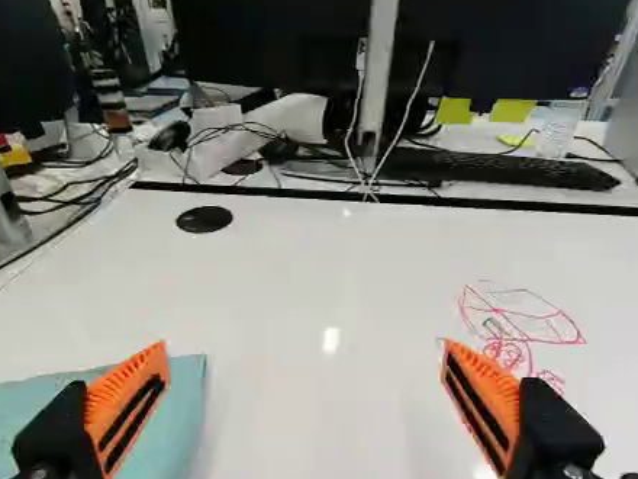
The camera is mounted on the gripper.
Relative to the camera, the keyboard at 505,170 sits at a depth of 67.9 cm.
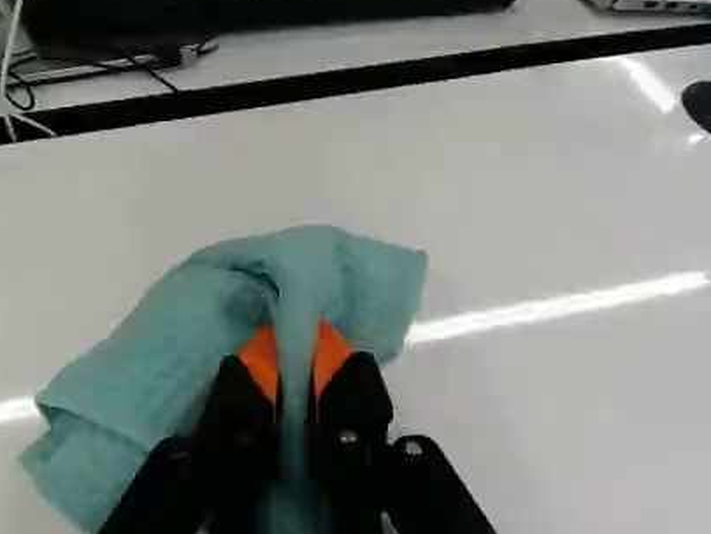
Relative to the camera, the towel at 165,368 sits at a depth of 15.6 cm.
